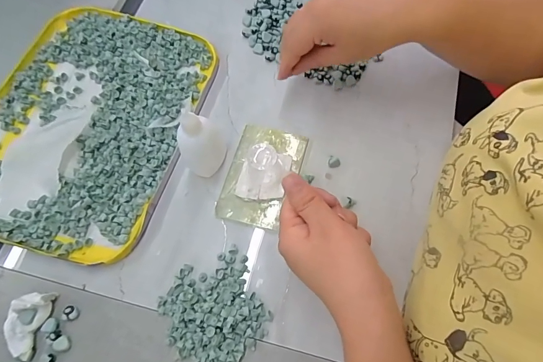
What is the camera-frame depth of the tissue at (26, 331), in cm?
29.4
